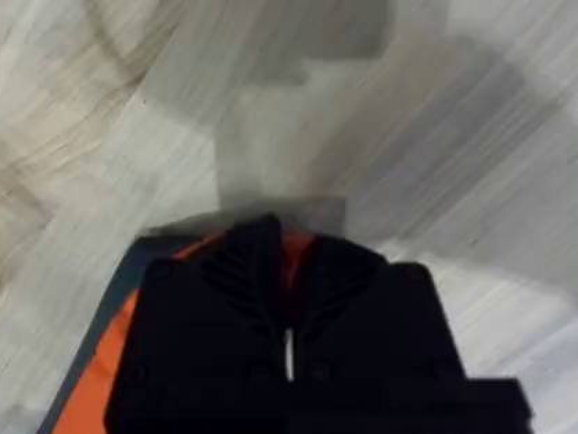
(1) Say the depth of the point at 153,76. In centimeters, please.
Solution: 20.5 cm
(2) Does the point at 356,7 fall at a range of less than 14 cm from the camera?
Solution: no
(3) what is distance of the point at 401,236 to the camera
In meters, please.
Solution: 0.233 m
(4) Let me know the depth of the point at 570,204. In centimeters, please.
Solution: 21.9 cm
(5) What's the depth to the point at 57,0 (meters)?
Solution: 0.194 m
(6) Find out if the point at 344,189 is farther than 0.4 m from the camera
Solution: no
